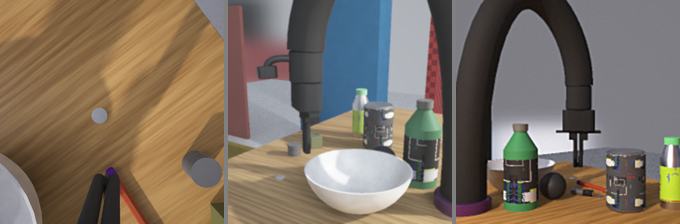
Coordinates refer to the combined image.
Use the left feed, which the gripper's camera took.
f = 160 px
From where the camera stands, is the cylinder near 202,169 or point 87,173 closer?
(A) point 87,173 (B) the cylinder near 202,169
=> B
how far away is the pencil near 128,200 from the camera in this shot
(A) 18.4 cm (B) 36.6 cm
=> A
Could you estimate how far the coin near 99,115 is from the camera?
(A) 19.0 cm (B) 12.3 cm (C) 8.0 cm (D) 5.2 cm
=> A
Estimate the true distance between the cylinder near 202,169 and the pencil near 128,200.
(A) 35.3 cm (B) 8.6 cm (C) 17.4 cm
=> B
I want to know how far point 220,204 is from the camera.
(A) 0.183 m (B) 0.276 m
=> A
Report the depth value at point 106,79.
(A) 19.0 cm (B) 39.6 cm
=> A
